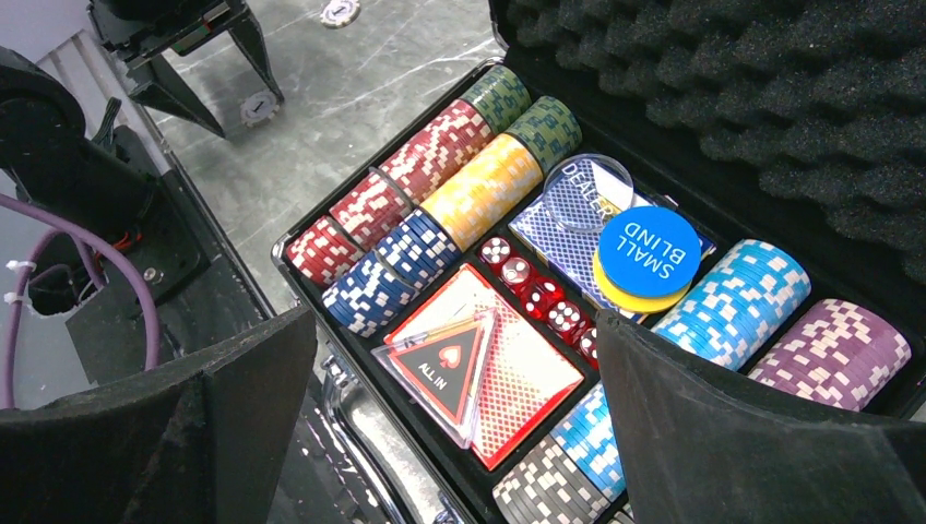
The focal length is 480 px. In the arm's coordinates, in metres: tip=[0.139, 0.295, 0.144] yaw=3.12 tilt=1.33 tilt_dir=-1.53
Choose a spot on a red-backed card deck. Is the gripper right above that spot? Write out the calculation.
Red-backed card deck: pixel (532, 377)
Where the gripper would land: (512, 384)
Gap right in the image ≈ 0.010 m
Gap up in the image ≈ 0.003 m
Image right, in the arm's axes = (cos(yaw), sin(yaw)) = (cos(3.12), sin(3.12)) = (-1.000, 0.022)
Image up, in the arm's axes = (-sin(yaw), cos(yaw)) = (-0.022, -1.000)
Move = gap right × image right + gap up × image up = 0.010 × (-1.000, 0.022) + 0.003 × (-0.022, -1.000) = (-0.010, -0.003) m
Target = tip + move = (0.139, 0.295) + (-0.010, -0.003) = (0.129, 0.292) m
Length of the move = √((-0.010)² + (-0.003)²) = 0.010 m
Lined up (within 0.02 m)? 0.010 < 0.02, so yes
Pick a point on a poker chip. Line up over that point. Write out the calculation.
Poker chip: pixel (831, 362)
Where the gripper would land: (512, 384)
Gap right in the image ≈ 0.137 m
Gap up in the image ≈ -0.002 m
Image right, in the arm's axes = (cos(yaw), sin(yaw)) = (cos(3.12), sin(3.12)) = (-1.000, 0.022)
Image up, in the arm's axes = (-sin(yaw), cos(yaw)) = (-0.022, -1.000)
Move = gap right × image right + gap up × image up = 0.137 × (-1.000, 0.022) + (-0.002) × (-0.022, -1.000) = (-0.137, 0.005) m
Target = tip + move = (0.139, 0.295) + (-0.137, 0.005) = (0.002, 0.300) m
Length of the move = √((-0.137)² + 0.005²) = 0.137 m
Lined up already (within 0.02 m)? 0.137 ≥ 0.02, so no
